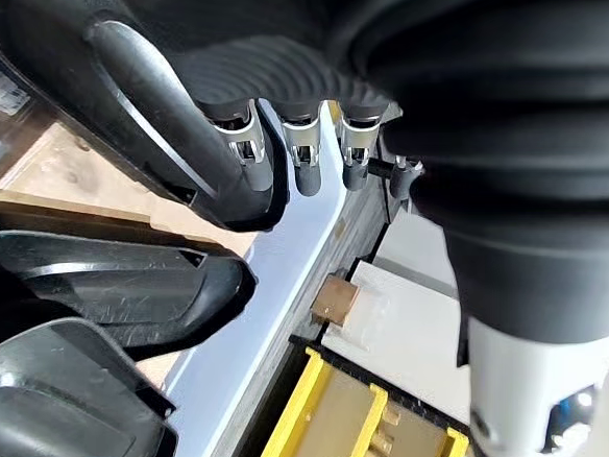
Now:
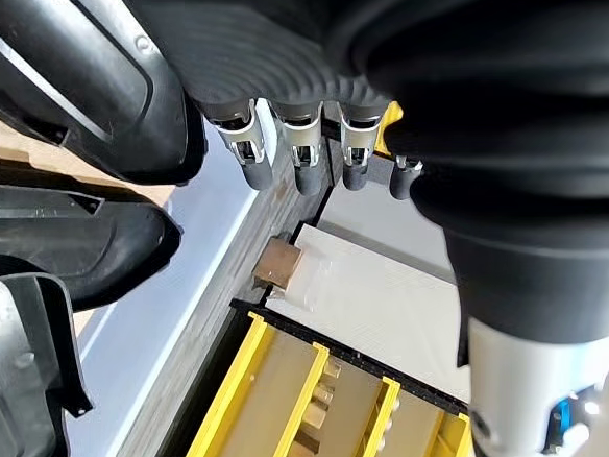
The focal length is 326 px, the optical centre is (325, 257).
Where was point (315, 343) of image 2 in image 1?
[373, 386]
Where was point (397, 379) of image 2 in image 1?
[463, 431]
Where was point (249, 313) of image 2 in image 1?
[306, 349]
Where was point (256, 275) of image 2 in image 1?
[313, 312]
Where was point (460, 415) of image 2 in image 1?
out of view
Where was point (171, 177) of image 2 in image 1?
[259, 225]
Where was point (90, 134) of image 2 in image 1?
[204, 193]
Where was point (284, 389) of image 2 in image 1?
[340, 432]
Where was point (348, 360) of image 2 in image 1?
[408, 407]
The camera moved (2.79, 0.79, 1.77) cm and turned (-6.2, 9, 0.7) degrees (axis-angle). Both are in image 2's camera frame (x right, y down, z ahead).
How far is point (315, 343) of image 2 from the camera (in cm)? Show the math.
In image 1: (373, 386)
Lens distortion: small
With the camera's turn undone = (373, 386) rotated by (6.2, -9, -0.7) degrees = (322, 345)
Disparity in x = 322 - 315 = 7 px, too small to triangulate
Estimated depth ~ 139.8 cm
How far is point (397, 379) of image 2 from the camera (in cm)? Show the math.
In image 1: (463, 431)
Lens distortion: small
With the camera's turn undone = (463, 431) rotated by (6.2, -9, -0.7) degrees = (403, 379)
Disparity in x = 403 - 397 = 6 px, too small to triangulate
Estimated depth ~ 138.2 cm
